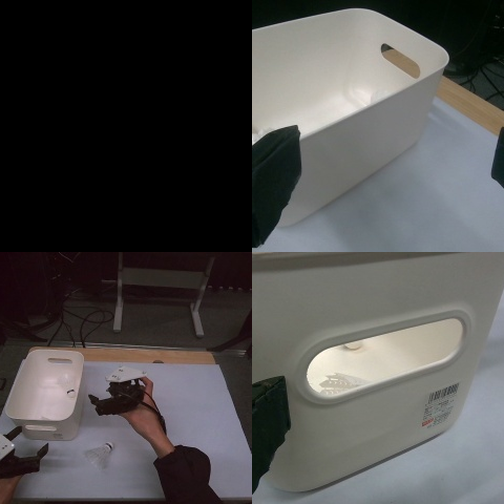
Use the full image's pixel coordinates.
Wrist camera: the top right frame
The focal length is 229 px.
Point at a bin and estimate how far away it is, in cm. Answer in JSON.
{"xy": [310, 94], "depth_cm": 37.6}
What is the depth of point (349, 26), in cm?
34.6
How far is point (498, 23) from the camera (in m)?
1.520
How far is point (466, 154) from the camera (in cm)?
34.7
